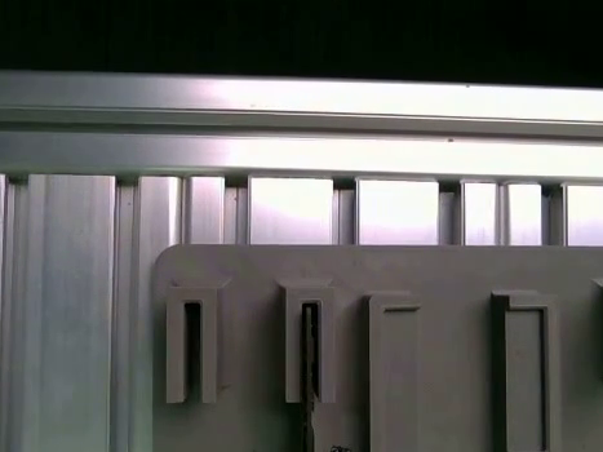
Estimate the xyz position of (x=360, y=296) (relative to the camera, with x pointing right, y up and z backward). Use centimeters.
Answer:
(2.1, -2.5, -18.1)

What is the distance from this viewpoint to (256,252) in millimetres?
180

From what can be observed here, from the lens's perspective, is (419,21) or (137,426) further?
(419,21)

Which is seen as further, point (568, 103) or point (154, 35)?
point (154, 35)

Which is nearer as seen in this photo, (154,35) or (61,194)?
(61,194)

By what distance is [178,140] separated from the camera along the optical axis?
0.614ft

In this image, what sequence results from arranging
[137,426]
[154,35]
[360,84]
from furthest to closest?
[154,35]
[360,84]
[137,426]

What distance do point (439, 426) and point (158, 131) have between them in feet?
0.481

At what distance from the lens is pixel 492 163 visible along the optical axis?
0.198m

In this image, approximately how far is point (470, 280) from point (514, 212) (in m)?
0.033

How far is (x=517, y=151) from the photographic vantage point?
0.199 metres

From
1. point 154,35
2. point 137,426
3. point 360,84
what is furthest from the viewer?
point 154,35

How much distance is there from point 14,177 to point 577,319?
0.211 m

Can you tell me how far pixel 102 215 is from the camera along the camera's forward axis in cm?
18.1

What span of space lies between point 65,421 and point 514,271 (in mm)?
170

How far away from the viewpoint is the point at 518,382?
0.173 metres

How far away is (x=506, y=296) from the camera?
177 millimetres

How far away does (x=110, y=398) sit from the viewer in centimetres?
17.4

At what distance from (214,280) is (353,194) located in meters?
0.060

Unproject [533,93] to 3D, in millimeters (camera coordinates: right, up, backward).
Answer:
(88, 50, -201)

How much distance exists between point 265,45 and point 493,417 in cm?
67.6

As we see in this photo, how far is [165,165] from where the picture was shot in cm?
18.5

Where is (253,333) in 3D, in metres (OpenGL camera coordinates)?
(-0.017, -0.038, -0.176)
